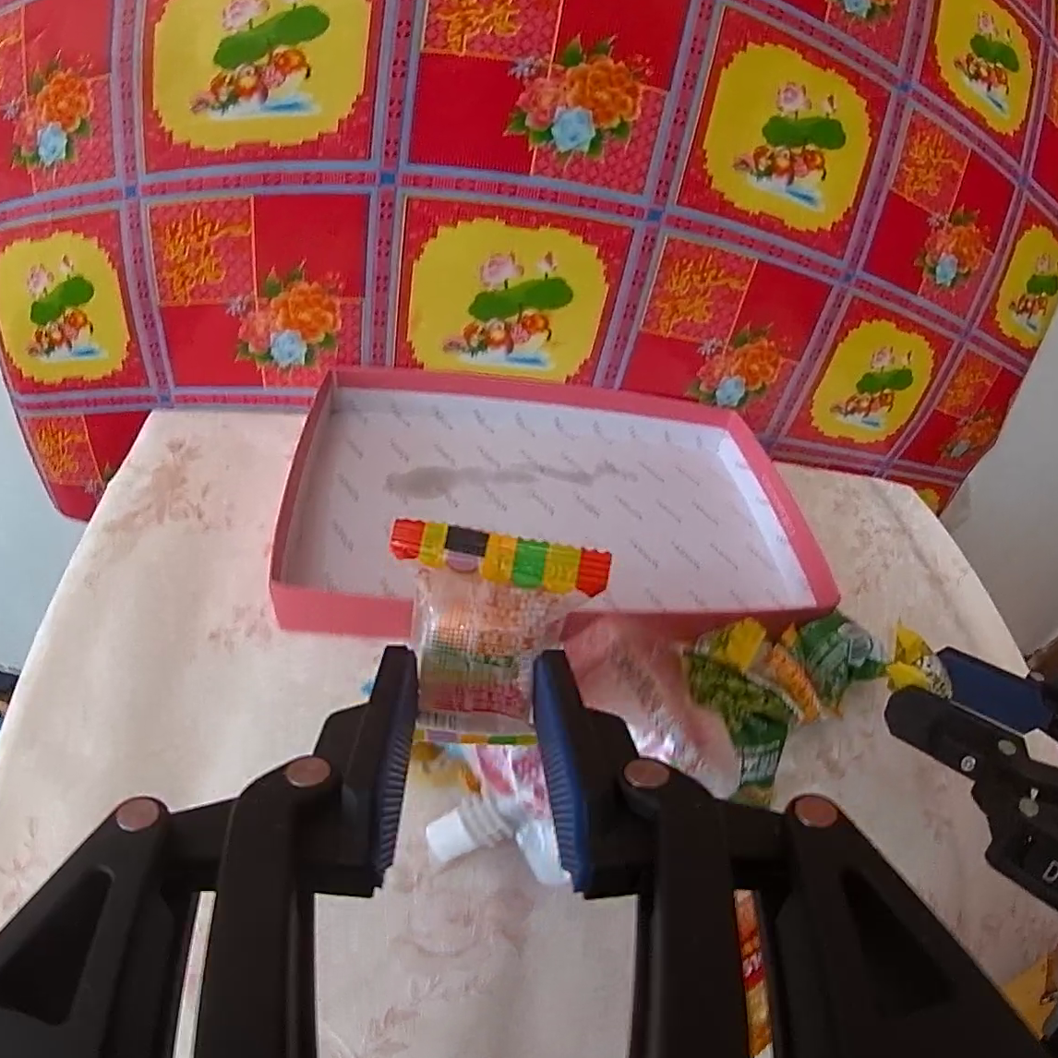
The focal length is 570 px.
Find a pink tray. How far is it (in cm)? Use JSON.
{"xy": [668, 486], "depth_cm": 34.0}
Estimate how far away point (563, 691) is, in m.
0.102
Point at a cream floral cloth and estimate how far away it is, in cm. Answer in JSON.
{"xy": [161, 681], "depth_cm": 20.6}
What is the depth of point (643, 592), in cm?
27.7
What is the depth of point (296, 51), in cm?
19.7
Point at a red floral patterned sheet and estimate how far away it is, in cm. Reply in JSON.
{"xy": [771, 157], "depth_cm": 23.9}
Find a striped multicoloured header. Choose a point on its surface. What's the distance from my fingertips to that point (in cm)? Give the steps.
Where the fingertips would meet: pixel (467, 664), depth: about 13.1 cm
Striped multicoloured header: pixel (515, 560), depth: about 12.7 cm
Forward = object depth - fingertip depth = 12.7 - 13.1 = -0.4 cm
Right of the fingertips: about 1.1 cm
Down from the fingertips: about -2.5 cm
Straight-line distance = sqrt(forward^2 + right^2 + down^2) = sqrt((-0.4)^2 + 1.1^2 + (-2.5)^2) = 2.8 cm
